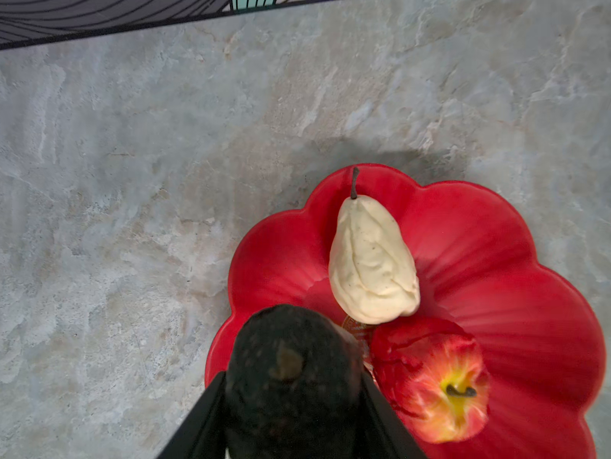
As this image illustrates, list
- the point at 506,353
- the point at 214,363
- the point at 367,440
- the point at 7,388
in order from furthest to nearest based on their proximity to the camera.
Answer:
the point at 7,388
the point at 506,353
the point at 214,363
the point at 367,440

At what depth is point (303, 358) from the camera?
0.213ft

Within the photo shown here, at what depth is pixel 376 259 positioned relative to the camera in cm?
16.9

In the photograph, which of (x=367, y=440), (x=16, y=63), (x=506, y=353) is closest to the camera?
(x=367, y=440)

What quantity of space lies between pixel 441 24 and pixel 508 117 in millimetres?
109

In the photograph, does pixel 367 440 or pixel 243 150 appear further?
pixel 243 150

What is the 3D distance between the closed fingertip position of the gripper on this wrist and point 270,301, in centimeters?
11.5

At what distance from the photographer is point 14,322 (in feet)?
0.76

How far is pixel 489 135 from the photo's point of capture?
250mm

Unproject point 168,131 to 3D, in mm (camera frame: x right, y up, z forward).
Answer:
(-144, 95, 261)

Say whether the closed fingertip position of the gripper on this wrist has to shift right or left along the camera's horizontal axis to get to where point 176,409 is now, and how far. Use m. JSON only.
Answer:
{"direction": "left", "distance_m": 0.107}

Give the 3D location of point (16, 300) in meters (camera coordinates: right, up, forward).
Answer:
(-0.290, -0.066, 0.235)

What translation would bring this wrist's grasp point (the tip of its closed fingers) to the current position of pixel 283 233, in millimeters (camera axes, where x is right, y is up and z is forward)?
(-10, 50, 103)

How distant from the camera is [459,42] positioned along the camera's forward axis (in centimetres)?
26.7

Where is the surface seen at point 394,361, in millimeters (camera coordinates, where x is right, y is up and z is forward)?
(56, -79, 167)

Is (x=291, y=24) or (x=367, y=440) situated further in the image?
(x=291, y=24)

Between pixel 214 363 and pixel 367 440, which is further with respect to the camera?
pixel 214 363

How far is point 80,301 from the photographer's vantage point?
234 millimetres

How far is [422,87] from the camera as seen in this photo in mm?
260

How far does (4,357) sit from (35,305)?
5.3cm

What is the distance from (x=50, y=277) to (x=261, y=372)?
0.983 feet

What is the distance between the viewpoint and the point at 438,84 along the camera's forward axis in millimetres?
260

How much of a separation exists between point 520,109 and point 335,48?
18.2 centimetres

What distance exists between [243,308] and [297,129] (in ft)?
0.55

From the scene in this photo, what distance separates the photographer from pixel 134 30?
0.938 feet

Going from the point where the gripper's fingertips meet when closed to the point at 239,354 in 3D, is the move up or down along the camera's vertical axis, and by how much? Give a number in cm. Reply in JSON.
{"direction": "up", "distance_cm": 2.0}

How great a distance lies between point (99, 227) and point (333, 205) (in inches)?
9.21
